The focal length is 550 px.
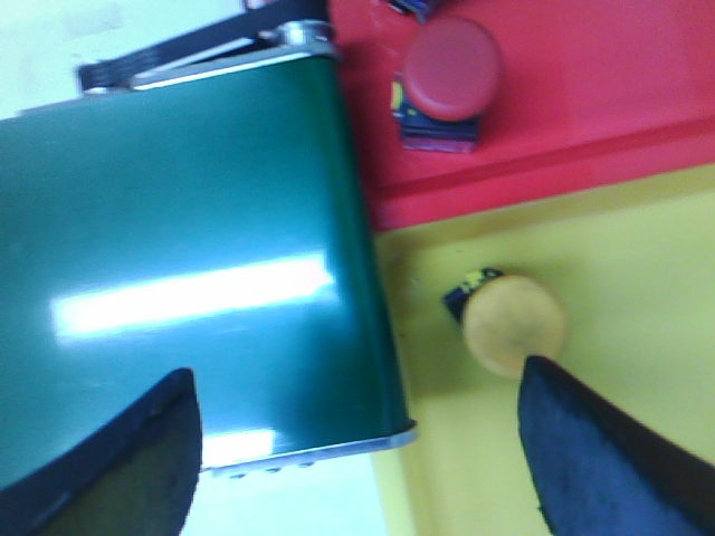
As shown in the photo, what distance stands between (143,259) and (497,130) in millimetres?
183

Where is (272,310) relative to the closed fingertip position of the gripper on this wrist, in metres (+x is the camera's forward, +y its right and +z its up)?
(0.101, -0.036, 0.010)

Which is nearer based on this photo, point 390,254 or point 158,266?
point 158,266

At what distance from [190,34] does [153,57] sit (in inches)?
0.74

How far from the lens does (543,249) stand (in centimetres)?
28.4

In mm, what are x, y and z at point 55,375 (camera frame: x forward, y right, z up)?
(221, -123, -48)

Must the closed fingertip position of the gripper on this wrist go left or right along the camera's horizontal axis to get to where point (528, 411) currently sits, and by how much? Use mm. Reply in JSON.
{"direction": "right", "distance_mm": 33}

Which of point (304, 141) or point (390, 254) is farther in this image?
point (390, 254)

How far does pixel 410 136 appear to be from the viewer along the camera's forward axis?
10.36 inches

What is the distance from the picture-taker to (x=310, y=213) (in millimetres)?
219

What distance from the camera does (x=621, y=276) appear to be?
282mm

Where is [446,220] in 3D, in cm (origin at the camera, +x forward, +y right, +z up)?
(26.0, 4.0, 1.7)

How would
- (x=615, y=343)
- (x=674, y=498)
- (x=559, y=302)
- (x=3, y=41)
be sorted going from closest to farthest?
(x=674, y=498) < (x=559, y=302) < (x=615, y=343) < (x=3, y=41)

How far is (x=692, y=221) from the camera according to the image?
0.920ft

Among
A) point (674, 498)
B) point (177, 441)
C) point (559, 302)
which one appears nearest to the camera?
point (674, 498)

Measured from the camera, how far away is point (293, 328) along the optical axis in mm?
217

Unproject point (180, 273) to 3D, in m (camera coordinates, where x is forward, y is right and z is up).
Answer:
(0.220, -0.073, -0.007)

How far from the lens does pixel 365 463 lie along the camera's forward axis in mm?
287

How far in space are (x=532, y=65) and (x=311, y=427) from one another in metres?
0.211

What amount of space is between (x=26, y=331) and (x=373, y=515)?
186 millimetres

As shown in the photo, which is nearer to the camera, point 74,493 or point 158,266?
point 74,493

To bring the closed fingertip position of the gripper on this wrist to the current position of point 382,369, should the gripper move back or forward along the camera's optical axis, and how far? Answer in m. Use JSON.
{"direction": "forward", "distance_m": 0.098}

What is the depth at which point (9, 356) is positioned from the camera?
222 millimetres

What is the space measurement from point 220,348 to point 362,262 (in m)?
0.066

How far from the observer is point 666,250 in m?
0.281

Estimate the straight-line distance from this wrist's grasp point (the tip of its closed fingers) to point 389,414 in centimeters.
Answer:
10.1

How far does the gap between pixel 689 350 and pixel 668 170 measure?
0.094 metres
